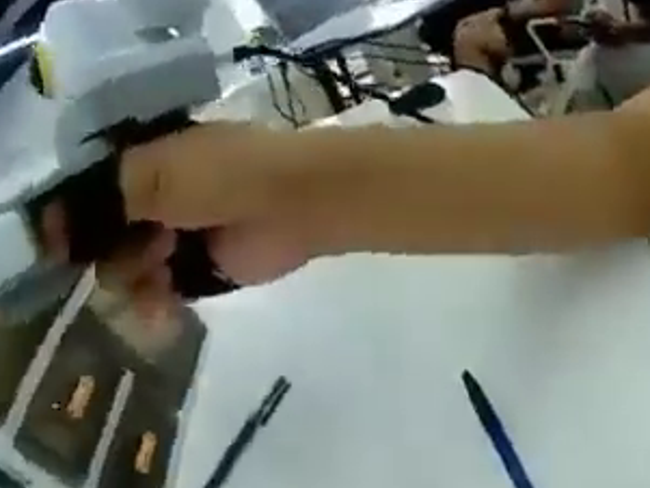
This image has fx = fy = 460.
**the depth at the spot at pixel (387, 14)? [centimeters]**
87.8 centimeters

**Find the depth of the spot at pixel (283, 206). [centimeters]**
18.2 centimeters

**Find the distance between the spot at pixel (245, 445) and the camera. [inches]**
12.2 inches

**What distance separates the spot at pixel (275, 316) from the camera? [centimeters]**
42.5 centimeters

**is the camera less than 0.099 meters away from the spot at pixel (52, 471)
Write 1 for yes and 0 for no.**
0

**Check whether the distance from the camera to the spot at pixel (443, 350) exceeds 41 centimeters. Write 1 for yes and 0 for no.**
0

